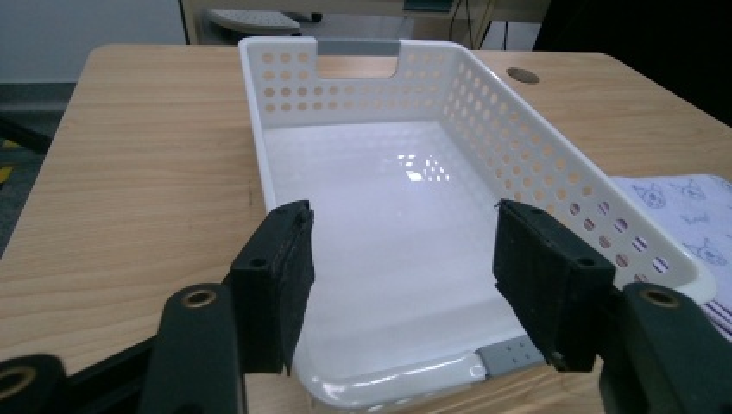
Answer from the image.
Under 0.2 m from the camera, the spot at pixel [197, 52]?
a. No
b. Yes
a

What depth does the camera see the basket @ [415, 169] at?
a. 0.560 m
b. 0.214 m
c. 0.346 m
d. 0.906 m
c

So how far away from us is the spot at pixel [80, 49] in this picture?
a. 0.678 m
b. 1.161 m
b

